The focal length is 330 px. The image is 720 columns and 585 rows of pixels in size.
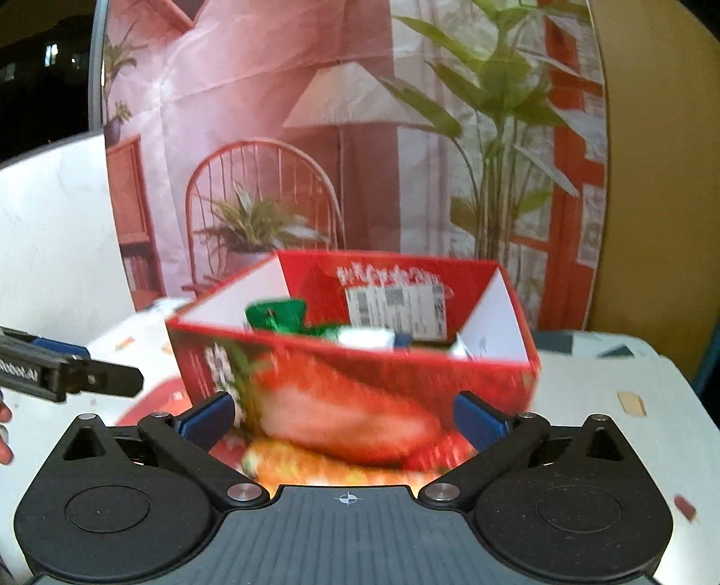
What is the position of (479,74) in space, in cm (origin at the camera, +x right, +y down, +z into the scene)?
(23.0, -42.1, 44.7)

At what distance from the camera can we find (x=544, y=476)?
55 millimetres

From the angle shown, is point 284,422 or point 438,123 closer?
point 284,422

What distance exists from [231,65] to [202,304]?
58.4 cm

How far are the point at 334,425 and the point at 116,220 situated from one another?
0.993 meters

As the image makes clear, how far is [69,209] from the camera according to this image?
2.781 feet

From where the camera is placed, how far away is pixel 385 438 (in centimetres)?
25.1

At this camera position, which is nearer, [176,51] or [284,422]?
[284,422]

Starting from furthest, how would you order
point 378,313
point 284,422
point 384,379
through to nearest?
point 378,313 → point 284,422 → point 384,379

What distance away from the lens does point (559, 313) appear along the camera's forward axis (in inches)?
22.59

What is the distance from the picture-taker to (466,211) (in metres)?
0.568

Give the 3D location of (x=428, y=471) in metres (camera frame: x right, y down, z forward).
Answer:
(0.067, 0.130, 0.254)

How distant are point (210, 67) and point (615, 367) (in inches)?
38.00

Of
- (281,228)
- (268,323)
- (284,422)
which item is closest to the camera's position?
(284,422)

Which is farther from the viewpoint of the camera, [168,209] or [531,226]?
[168,209]

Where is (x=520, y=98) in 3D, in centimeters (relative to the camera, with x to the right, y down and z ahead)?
(30.2, -37.7, 44.1)

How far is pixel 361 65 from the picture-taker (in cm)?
49.7

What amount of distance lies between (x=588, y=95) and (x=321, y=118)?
513 mm

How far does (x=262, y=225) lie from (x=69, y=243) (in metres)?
0.832

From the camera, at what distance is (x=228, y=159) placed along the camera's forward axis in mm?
656

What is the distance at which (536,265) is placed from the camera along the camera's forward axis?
55.8 centimetres

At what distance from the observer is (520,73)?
41.8 cm

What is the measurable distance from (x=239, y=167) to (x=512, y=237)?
0.577 meters
